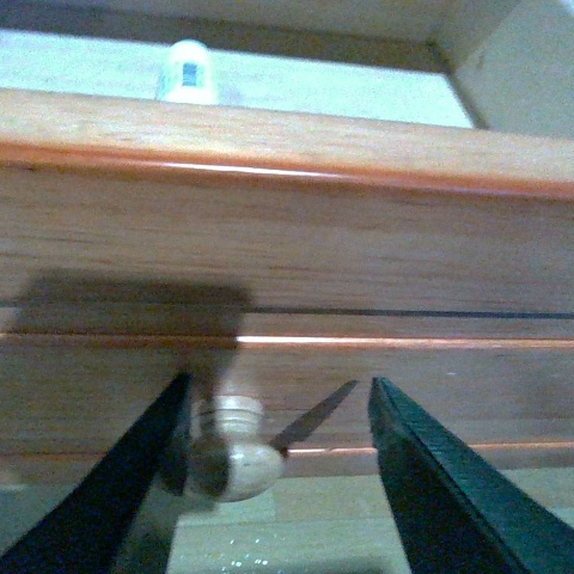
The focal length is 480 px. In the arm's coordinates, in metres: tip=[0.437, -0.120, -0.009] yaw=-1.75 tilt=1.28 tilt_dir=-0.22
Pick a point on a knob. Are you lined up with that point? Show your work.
Knob: at (231, 445)
Spot straight below the gripper: (277, 394)
Gap right in the picture ~ -0.008 m
Gap up in the picture ~ -0.007 m
Picture right, in the arm's axes = (cos(yaw), sin(yaw)) = (cos(-1.75), sin(-1.75)) = (-0.178, -0.984)
Picture up, in the arm's axes = (-sin(yaw), cos(yaw)) = (0.984, -0.178)
Move = gap right * picture right + gap up * picture up = -0.008 * (-0.178, -0.984) + (-0.007) * (0.984, -0.178) = (-0.005, 0.009) m
Goal = tip + move = (0.437, -0.120) + (-0.005, 0.009) = (0.432, -0.111) m
Distance to move = sqrt((-0.005)**2 + 0.009**2) = 0.010 m
Lined up (within 0.02 m)? 0.010 < 0.02, so yes
